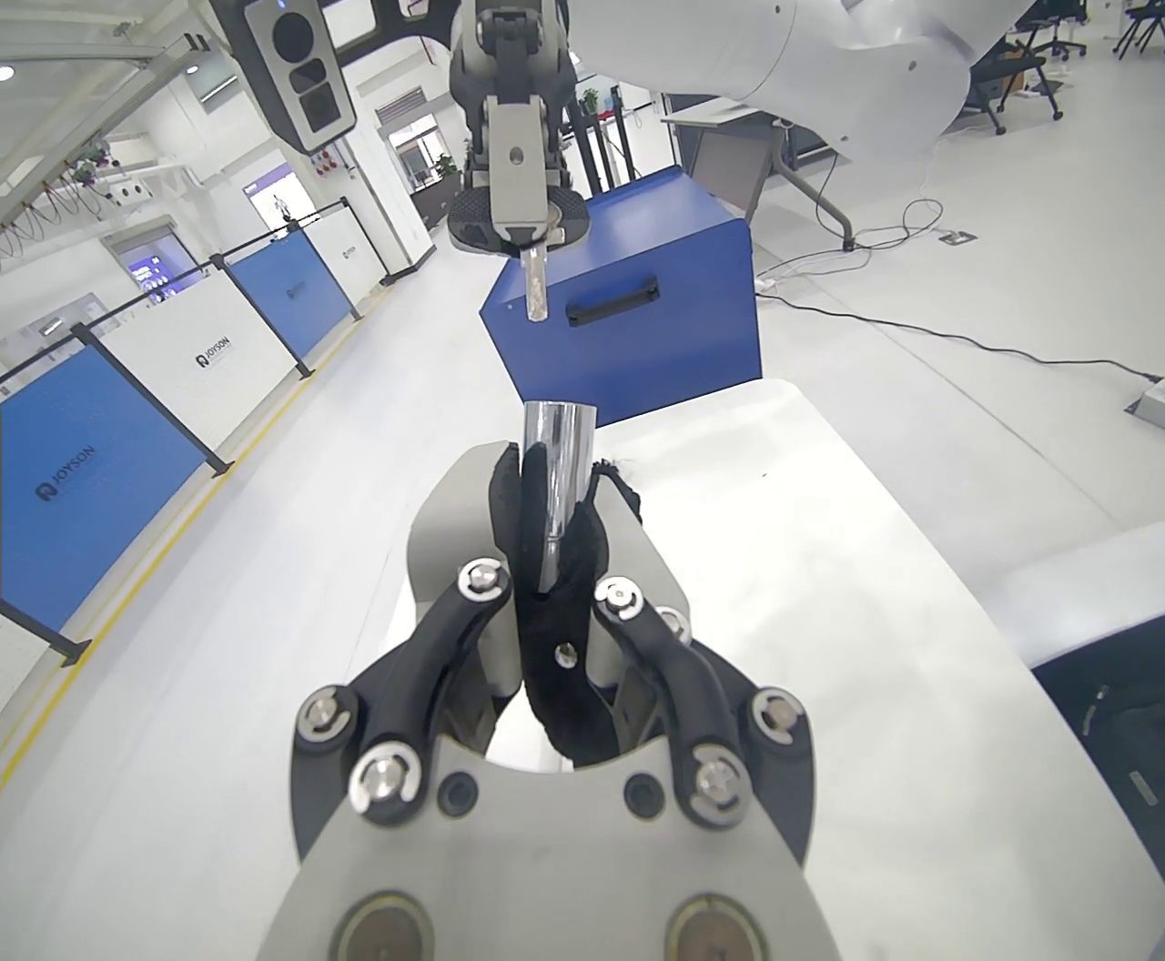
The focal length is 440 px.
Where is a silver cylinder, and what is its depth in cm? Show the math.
Location: (564, 429)
Edge pixels: (547, 590), (561, 402)
Size in pixels = √((561 − 547)² + (590 − 402)²) = 189 px
Real size ≈ 4.9 cm
Distance from the camera = focal length × real size ÷ size in pixels = 440 × 4.9 ÷ 189 = 11.4 cm
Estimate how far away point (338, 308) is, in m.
4.810
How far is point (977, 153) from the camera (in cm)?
243.8
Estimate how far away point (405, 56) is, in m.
4.926
